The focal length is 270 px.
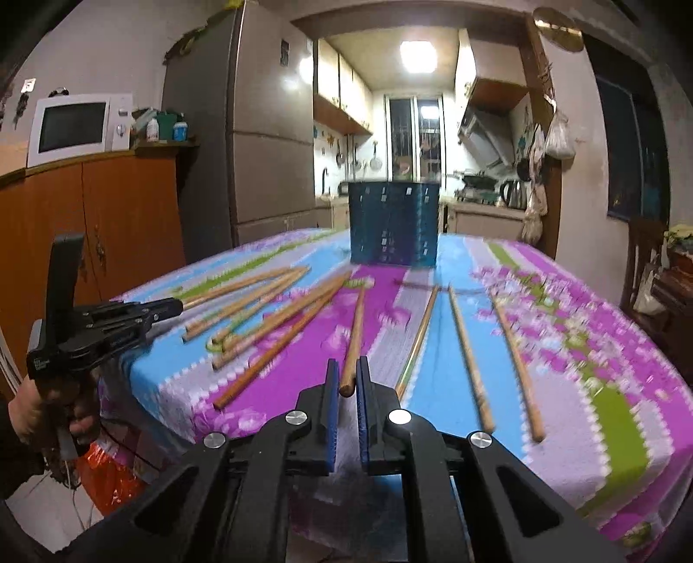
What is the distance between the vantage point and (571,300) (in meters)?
0.26

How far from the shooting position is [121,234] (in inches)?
25.26

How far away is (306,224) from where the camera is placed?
1269 millimetres

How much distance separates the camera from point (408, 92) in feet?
8.94

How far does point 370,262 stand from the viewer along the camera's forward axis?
434 millimetres

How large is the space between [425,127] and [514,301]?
140.67 inches

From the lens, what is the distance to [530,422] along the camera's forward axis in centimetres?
11.4

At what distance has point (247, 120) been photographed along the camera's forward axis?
786mm

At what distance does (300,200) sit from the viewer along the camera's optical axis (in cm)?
119.5

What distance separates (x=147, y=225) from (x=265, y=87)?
2.318ft

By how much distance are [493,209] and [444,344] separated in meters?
1.52

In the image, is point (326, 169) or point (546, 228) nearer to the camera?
point (546, 228)

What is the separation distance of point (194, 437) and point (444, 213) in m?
2.94

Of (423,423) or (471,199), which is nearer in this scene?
(423,423)

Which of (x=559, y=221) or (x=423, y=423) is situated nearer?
(x=423, y=423)

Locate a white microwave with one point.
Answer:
(77, 128)

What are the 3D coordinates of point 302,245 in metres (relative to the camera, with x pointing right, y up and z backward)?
(-0.099, 0.115, -0.608)

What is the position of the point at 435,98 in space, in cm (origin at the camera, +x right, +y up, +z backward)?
(119.1, 259.2, -267.0)
